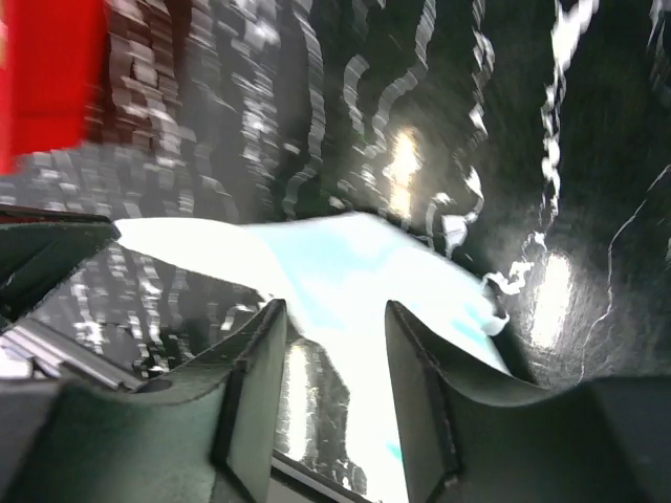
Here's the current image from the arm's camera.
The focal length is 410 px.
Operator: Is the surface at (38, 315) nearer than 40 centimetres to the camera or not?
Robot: no
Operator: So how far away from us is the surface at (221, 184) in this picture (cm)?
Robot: 32.2 centimetres
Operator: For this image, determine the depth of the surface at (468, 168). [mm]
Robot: 225 millimetres
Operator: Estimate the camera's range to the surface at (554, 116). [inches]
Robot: 7.8 inches
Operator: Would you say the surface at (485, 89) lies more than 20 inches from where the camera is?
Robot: no
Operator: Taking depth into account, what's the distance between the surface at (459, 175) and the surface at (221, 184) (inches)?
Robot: 7.3 inches
